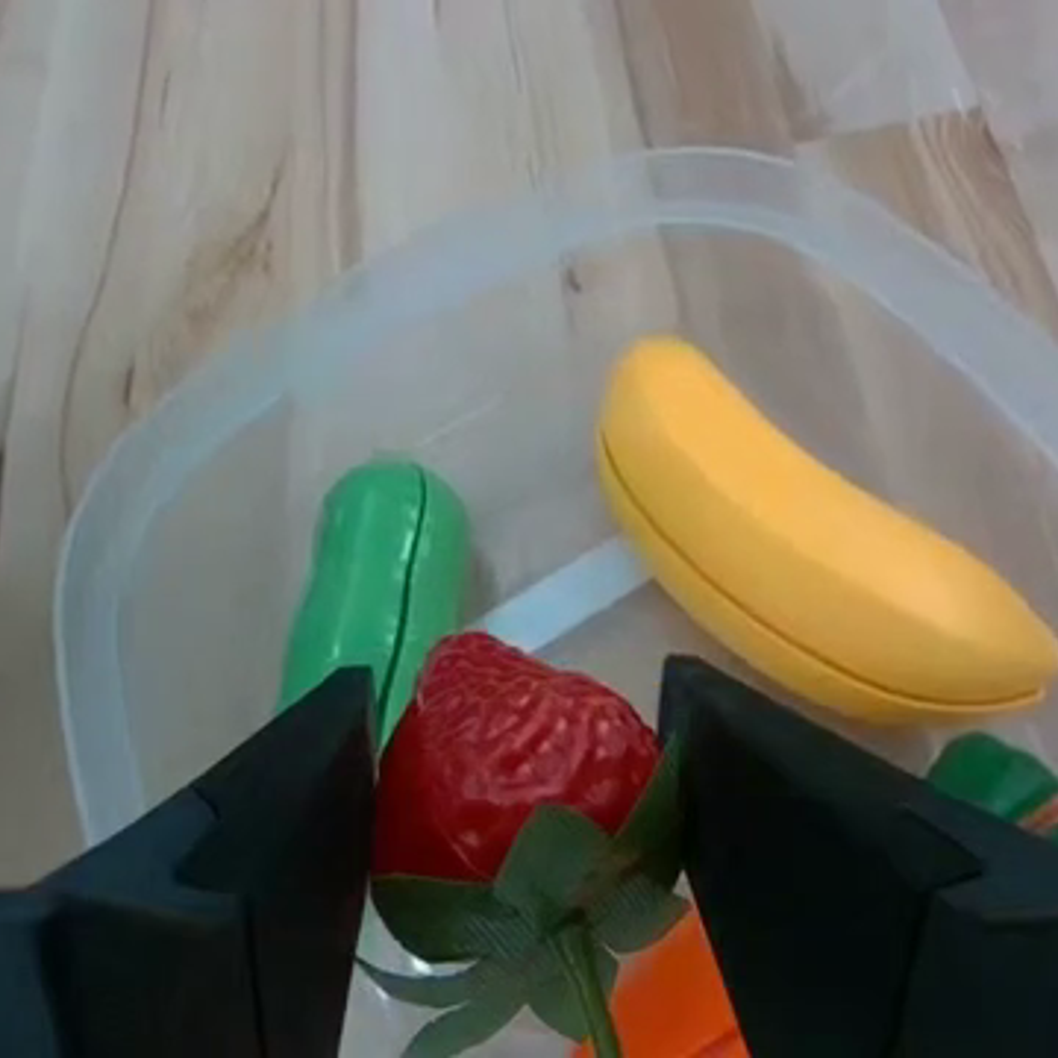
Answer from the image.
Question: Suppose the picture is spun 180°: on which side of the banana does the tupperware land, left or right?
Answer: Right

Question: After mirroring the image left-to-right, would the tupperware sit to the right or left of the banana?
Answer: Right

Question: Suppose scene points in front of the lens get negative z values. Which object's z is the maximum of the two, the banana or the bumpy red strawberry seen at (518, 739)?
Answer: The bumpy red strawberry

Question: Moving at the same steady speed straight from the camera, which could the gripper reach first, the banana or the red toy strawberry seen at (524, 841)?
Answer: The red toy strawberry

